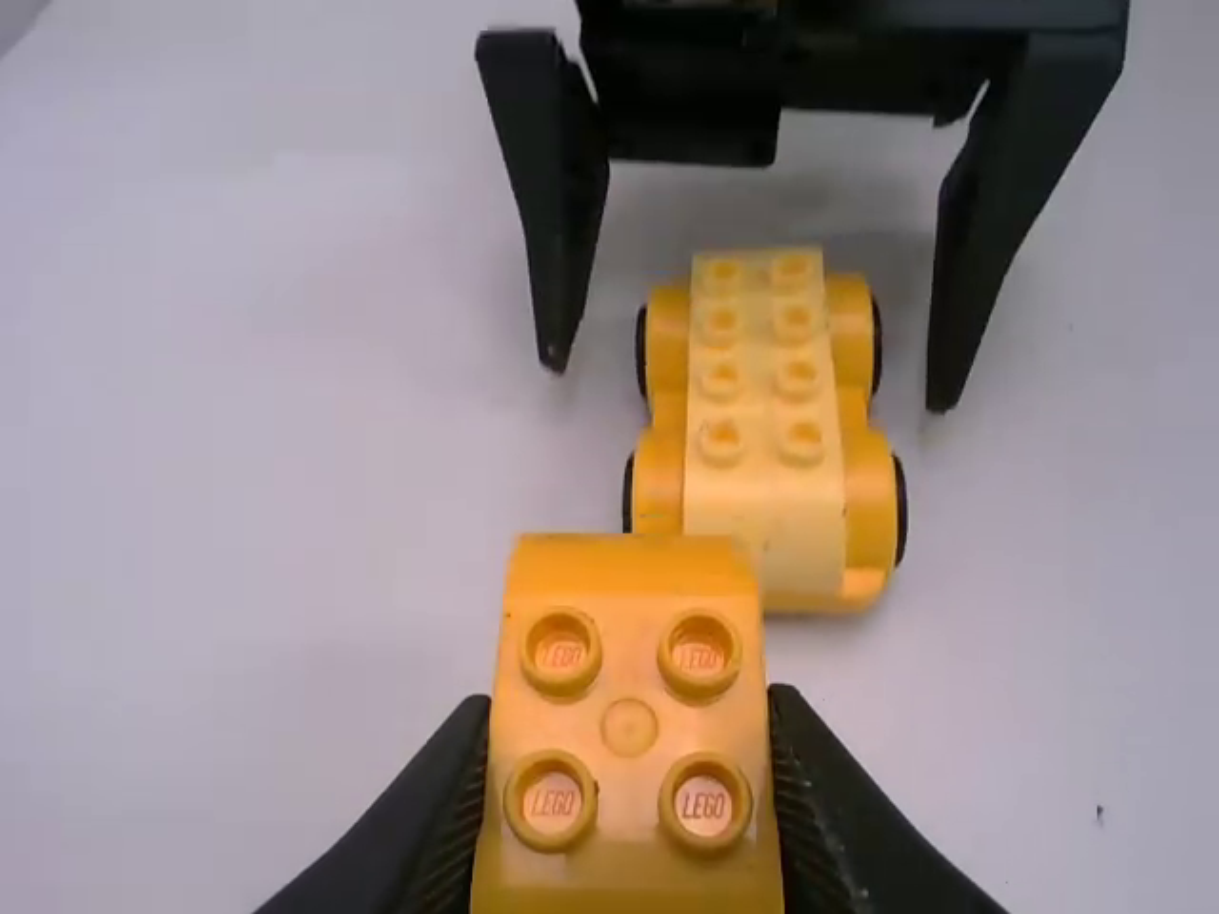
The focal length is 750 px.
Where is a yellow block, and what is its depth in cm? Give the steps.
Position in the image: (629, 756)
Edge pixels: (490, 724), (766, 724)
Span in pixels = 766 - 490 = 276 px
Actual span: about 3.2 cm
Distance from the camera = focal length * actual span / span in pixels = 750 * 3.2 / 276 = 8.7 cm
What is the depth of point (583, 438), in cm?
20.8
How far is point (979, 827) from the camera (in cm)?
14.4
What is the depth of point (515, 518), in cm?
19.6
